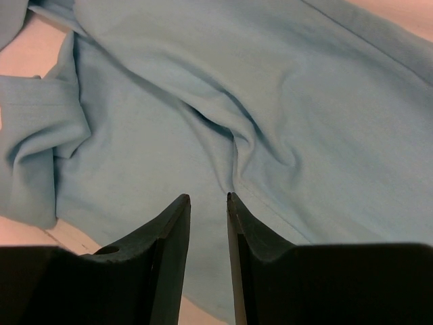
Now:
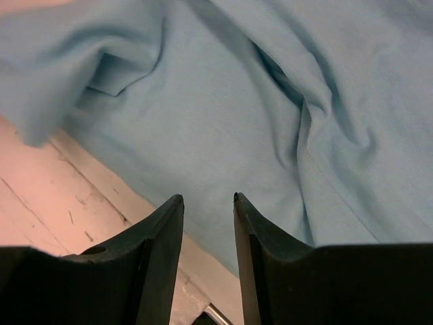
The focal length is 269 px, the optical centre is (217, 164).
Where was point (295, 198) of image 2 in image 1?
hidden
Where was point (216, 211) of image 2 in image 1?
hidden
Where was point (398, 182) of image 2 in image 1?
[333, 192]
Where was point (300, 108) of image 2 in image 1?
[232, 140]
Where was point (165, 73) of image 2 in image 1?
[110, 129]
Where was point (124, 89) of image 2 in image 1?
[76, 149]
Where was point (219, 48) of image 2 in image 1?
[153, 98]
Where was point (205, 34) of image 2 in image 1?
[138, 88]
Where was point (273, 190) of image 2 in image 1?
[223, 220]
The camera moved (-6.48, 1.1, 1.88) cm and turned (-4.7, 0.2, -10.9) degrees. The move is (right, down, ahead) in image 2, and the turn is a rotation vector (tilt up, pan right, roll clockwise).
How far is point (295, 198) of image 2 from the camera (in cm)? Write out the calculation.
In image 1: hidden, so can't triangulate
Depth by eye: about 28.4 cm
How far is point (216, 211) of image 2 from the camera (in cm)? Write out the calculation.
In image 1: hidden, so can't triangulate
Depth by eye: about 30.6 cm
